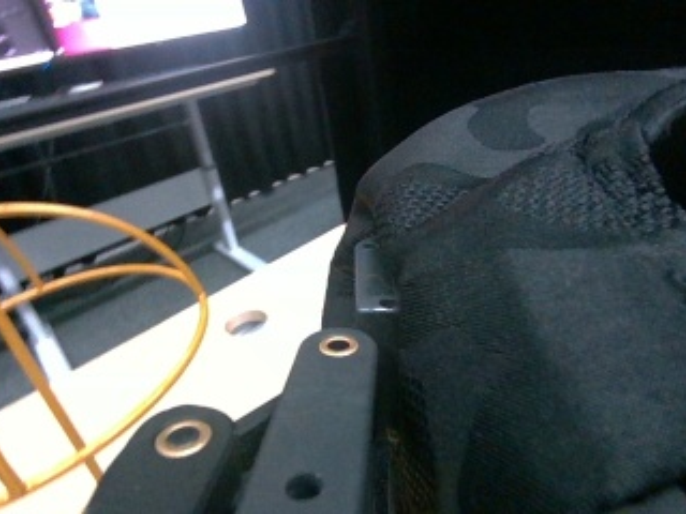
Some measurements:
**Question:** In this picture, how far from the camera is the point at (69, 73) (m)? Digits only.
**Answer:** 1.71

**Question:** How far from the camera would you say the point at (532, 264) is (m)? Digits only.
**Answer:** 0.07

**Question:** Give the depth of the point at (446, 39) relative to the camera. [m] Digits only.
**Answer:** 1.21

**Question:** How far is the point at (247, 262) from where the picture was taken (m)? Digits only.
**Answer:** 1.89

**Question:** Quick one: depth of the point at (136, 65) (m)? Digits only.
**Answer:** 1.83

